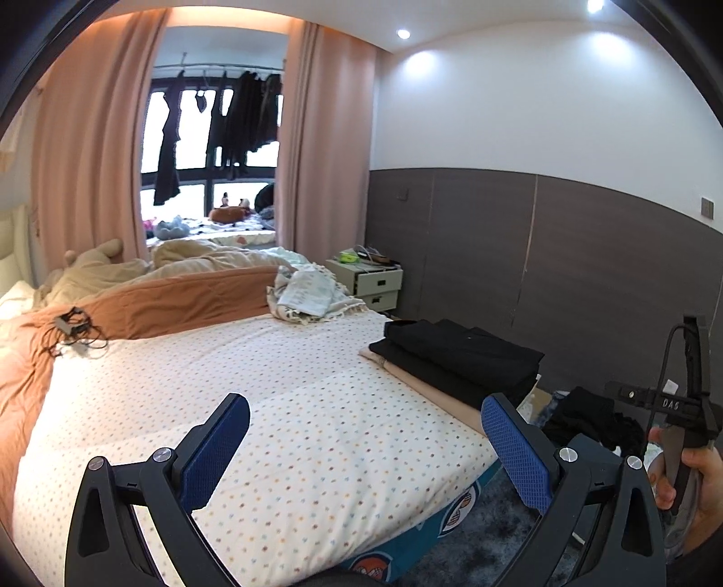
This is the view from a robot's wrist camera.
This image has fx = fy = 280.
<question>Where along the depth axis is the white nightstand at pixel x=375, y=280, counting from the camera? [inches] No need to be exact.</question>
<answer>73</answer>
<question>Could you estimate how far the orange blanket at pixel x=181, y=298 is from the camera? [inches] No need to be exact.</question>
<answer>35</answer>
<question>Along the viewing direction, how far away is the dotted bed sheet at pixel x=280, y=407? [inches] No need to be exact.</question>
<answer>22</answer>
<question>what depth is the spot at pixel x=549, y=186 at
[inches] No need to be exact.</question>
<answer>43</answer>
